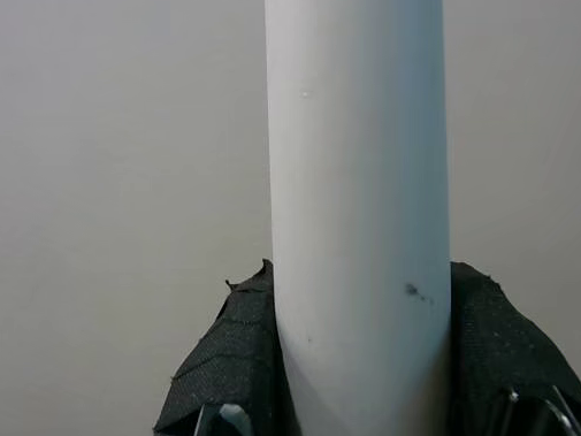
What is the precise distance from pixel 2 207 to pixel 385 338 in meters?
0.383

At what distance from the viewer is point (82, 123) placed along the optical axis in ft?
1.191

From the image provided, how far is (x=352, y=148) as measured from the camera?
7.0cm

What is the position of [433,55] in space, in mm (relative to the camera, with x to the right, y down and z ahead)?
(22, -25, 73)

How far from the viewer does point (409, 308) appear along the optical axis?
7.0 centimetres

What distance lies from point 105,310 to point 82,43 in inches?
8.05

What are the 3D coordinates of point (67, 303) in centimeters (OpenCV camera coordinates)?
(-18.0, 6.9, 38.6)

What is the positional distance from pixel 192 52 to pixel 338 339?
0.326m

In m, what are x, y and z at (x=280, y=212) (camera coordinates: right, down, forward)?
(-0.002, -0.001, 0.077)

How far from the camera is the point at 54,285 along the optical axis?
0.383 meters

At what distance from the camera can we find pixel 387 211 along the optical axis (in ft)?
0.228

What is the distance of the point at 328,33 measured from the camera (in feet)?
0.230

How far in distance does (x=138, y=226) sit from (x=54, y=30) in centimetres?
15.1

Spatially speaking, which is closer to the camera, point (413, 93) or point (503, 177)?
point (413, 93)

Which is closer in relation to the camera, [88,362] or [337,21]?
[337,21]

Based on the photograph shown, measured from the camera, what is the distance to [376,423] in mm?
70

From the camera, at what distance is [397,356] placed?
70 mm

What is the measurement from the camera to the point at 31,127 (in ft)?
1.188

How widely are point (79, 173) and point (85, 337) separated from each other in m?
0.135

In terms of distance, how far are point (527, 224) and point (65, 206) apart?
370 millimetres

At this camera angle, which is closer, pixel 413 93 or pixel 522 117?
pixel 413 93
